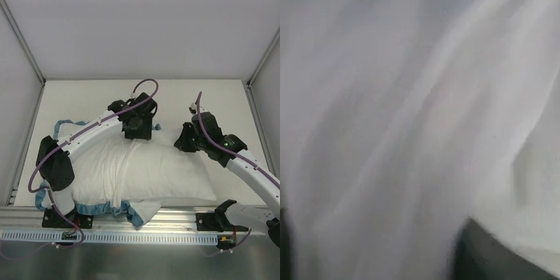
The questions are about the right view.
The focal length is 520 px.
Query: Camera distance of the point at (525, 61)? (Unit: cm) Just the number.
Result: 14.3
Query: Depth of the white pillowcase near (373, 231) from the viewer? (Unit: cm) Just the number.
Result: 12.4
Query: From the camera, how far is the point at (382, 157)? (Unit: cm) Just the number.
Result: 12.8
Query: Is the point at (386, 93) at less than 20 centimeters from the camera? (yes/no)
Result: yes
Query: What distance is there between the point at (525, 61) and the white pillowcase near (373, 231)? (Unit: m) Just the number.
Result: 0.062
